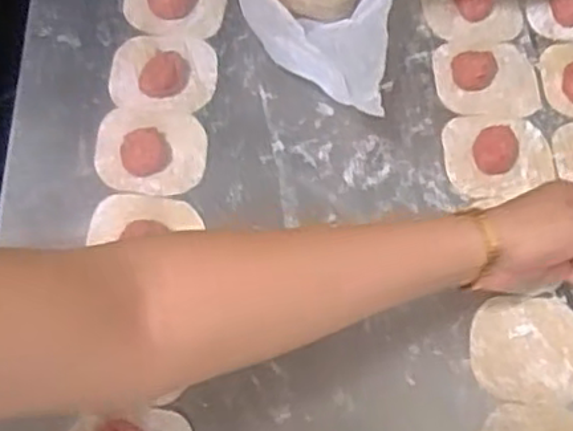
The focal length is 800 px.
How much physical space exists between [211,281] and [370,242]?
0.331 feet

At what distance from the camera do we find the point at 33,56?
2.096 feet

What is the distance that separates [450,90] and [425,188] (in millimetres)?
94

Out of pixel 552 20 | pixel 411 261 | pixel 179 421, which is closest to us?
pixel 411 261

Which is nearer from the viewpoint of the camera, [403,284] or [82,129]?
[403,284]

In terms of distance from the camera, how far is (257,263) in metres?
0.386

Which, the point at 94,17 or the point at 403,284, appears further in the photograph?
the point at 94,17

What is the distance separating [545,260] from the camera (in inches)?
19.11

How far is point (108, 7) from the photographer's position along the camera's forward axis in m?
0.666

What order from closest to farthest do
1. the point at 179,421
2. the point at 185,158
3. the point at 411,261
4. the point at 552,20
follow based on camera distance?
the point at 411,261, the point at 179,421, the point at 185,158, the point at 552,20

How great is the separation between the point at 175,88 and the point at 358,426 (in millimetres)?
292

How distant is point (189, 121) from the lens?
62.3cm

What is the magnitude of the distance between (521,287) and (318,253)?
23.1 centimetres

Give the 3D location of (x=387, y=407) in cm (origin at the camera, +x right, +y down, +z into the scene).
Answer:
(6.7, 12.7, 53.7)

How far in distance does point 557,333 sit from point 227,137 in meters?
0.280

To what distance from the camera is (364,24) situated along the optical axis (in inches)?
23.86

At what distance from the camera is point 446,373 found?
0.551 m

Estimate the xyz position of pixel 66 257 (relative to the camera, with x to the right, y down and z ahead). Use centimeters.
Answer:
(-9.6, 1.8, 34.8)

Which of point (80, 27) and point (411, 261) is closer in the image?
point (411, 261)

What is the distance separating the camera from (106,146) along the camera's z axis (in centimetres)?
60.3

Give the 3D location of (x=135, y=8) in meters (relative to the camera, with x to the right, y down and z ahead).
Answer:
(-0.127, -0.174, 0.664)

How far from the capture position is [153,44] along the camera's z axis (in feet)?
2.122

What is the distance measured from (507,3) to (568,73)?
3.28 inches
